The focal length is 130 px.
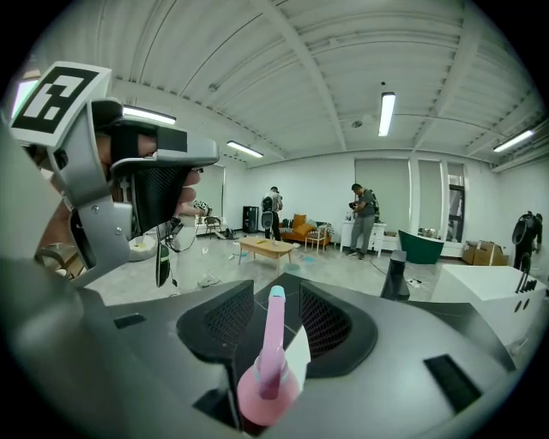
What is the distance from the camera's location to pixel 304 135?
2.90 m

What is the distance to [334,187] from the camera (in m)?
3.54

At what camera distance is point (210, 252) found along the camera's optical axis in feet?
8.90

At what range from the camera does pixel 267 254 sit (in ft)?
6.68

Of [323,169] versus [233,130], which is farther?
[323,169]

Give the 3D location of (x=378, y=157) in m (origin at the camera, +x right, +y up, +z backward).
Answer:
(2.833, 1.650, -2.756)

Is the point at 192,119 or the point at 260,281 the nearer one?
the point at 260,281

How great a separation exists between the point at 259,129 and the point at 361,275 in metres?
3.66

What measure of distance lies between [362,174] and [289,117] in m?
2.48

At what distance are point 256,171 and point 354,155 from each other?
353.9cm

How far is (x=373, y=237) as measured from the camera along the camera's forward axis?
8.168 ft

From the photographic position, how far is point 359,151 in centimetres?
300.4

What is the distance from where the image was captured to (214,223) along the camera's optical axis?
4.11m

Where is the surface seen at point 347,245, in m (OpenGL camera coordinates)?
(1.864, -0.697, -2.984)

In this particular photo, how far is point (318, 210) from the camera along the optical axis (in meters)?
3.86

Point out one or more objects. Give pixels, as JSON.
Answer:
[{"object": "pink spray bottle", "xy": [267, 376]}]

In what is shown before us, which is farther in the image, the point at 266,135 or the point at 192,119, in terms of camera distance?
the point at 266,135

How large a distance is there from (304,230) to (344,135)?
2635mm
